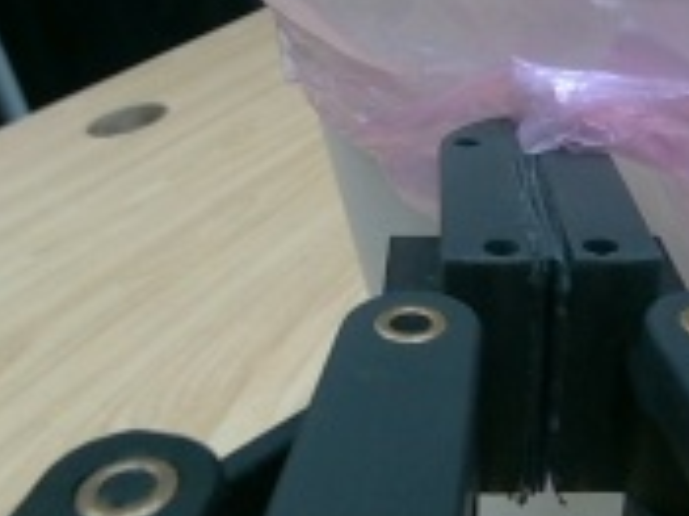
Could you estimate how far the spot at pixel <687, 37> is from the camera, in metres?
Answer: Roughly 0.100 metres from the viewpoint.
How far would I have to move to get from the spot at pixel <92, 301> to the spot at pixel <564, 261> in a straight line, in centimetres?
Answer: My estimate is 30.9 centimetres.
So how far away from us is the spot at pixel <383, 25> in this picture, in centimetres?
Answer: I'd estimate 12.6 centimetres.
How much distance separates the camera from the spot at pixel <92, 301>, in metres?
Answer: Close to 0.365 metres.
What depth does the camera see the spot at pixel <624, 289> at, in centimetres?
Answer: Looks like 8.0 centimetres.
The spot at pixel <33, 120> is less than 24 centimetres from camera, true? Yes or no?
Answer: No
